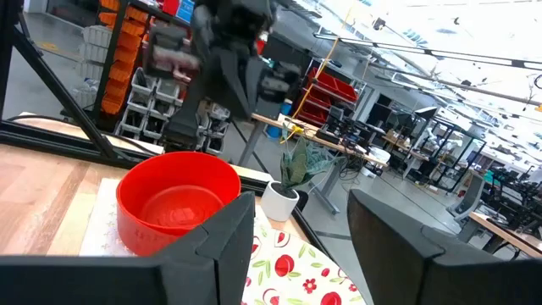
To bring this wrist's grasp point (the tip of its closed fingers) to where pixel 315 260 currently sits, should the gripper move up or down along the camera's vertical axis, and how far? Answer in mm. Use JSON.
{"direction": "down", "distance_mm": 79}

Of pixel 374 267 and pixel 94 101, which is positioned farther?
pixel 94 101

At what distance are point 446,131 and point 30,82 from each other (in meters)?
6.344

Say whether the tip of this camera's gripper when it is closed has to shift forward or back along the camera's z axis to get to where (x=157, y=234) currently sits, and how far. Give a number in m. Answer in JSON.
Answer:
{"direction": "forward", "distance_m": 0.122}

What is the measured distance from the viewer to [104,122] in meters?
2.471

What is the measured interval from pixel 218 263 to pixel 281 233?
0.203 metres

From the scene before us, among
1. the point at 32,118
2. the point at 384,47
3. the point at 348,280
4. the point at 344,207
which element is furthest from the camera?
the point at 384,47

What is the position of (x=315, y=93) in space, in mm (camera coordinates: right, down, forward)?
(812, -1123, 5151)

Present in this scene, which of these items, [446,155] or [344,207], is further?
[446,155]

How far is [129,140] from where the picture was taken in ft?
2.535

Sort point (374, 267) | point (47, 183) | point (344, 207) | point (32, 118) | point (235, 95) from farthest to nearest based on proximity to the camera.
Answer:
point (344, 207) → point (32, 118) → point (47, 183) → point (235, 95) → point (374, 267)

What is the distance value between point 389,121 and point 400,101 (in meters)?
0.467

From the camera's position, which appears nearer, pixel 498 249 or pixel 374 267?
pixel 374 267

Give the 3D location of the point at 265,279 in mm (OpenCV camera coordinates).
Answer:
(-6, 119, 258)

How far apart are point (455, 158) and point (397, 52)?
2345mm

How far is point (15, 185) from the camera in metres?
0.473

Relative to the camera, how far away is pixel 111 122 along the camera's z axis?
251.1 cm

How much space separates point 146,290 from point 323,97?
530.3 cm

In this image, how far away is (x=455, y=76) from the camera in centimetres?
510.6

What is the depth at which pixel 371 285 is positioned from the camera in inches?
3.34

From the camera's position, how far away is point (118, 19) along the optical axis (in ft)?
7.646

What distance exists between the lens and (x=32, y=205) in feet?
1.480

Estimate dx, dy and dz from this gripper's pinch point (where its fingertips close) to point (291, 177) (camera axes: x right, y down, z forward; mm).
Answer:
(41, 45, 614)

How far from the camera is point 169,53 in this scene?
28.2 cm

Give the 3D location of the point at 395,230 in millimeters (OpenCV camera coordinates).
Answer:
(32, 20, 71)

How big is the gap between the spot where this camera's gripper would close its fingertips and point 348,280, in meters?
0.155

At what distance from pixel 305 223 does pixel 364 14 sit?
5.215m
